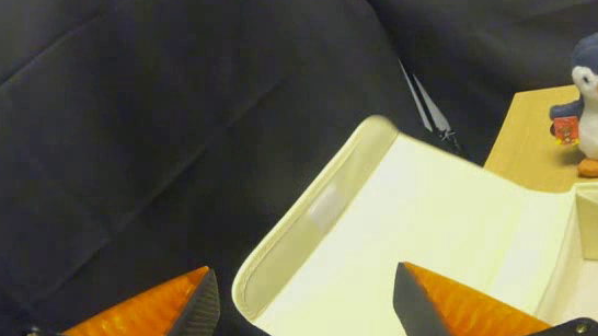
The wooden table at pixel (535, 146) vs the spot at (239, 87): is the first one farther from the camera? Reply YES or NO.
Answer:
NO
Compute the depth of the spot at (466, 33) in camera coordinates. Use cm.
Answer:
approximately 78.9cm
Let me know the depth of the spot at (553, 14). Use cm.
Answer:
approximately 57.9cm
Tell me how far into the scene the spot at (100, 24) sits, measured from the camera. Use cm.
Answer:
approximately 54.5cm
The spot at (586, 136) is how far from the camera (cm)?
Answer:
approximately 41.7cm
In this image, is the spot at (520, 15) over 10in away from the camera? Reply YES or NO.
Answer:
YES
